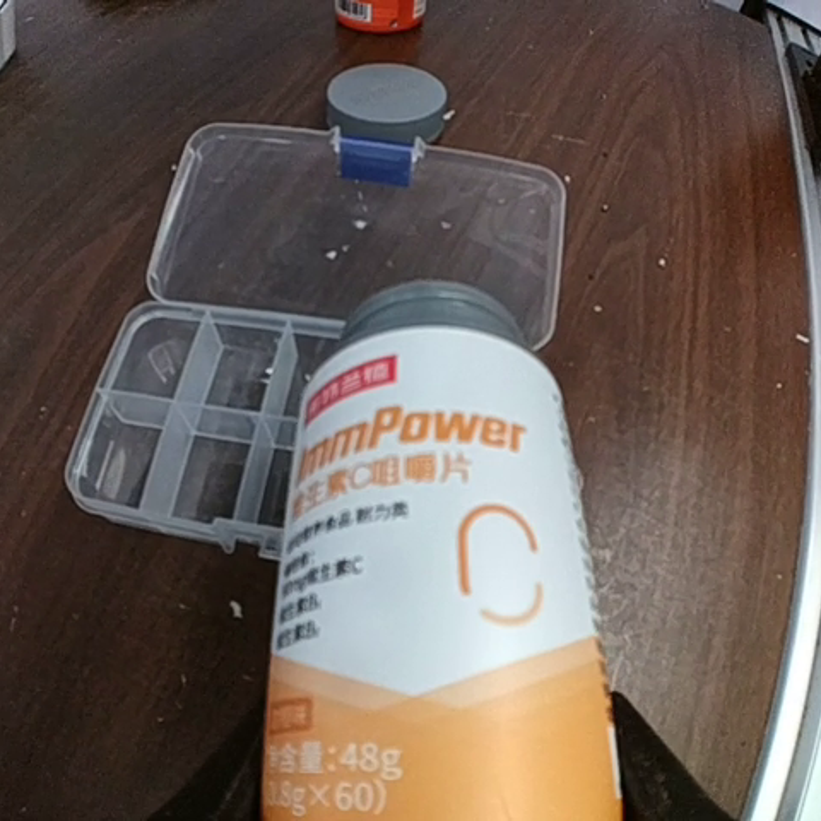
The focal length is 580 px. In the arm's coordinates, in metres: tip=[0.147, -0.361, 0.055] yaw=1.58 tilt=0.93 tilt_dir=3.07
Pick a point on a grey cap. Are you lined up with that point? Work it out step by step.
Grey cap: pixel (380, 101)
Going straight down, the gripper lands at: (442, 726)
Gap right in the picture ≈ -0.024 m
Gap up in the picture ≈ 0.221 m
Picture right, in the arm's axes = (cos(yaw), sin(yaw)) = (cos(1.58), sin(1.58)) = (-0.009, 1.000)
Picture up, in the arm's axes = (-sin(yaw), cos(yaw)) = (-1.000, -0.009)
Move = gap right * picture right + gap up * picture up = -0.024 * (-0.009, 1.000) + 0.221 * (-1.000, -0.009) = (-0.221, -0.026) m
Goal = tip + move = (0.147, -0.361) + (-0.221, -0.026) = (-0.074, -0.387) m
Distance to move = sqrt((-0.221)^2 + (-0.026)^2) = 0.223 m
Lined up (within 0.02 m)? 0.223 >= 0.02, so no
